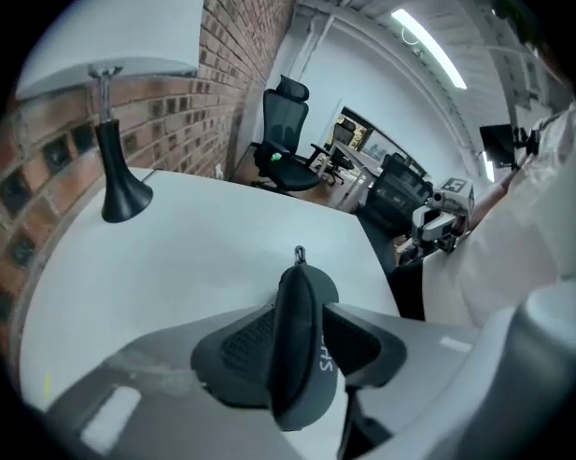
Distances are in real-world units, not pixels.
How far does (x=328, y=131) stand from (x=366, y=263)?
2.484 m

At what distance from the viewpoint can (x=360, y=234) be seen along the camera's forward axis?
33.1 cm

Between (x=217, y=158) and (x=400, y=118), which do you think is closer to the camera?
(x=217, y=158)

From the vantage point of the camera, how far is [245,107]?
3.746 ft

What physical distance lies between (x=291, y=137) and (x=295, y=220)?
126.2 cm

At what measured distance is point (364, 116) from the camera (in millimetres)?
1815

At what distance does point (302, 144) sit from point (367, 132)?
3.981 feet

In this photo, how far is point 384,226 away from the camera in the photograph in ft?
3.234

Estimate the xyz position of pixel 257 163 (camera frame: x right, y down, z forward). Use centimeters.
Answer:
(-26.4, -56.5, 113.2)

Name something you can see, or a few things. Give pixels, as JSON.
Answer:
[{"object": "case", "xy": [299, 307]}]

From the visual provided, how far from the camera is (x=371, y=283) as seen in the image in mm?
237

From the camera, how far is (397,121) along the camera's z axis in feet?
5.797

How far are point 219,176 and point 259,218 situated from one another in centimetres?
100.4

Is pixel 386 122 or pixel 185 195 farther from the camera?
pixel 386 122

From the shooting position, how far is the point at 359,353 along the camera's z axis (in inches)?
2.54

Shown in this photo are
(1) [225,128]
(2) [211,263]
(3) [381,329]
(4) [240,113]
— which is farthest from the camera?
(4) [240,113]

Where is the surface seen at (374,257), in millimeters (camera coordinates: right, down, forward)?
(201, 62, 291)

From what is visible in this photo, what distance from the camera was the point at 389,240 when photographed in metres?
0.918
